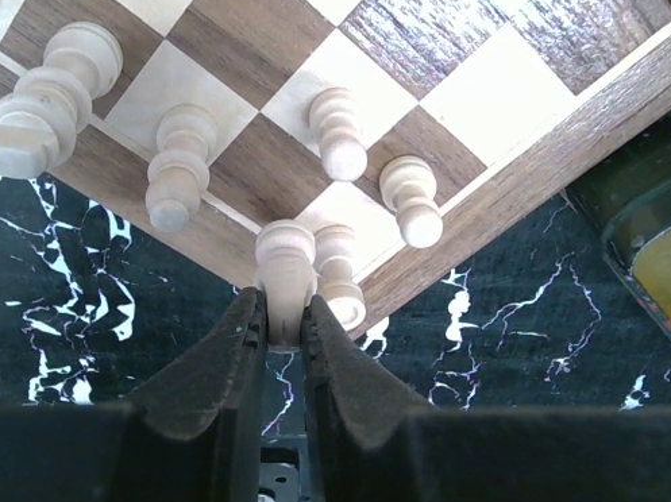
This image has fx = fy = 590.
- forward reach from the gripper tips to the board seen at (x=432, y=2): 0.051m
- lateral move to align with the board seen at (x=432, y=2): right: 0.036m
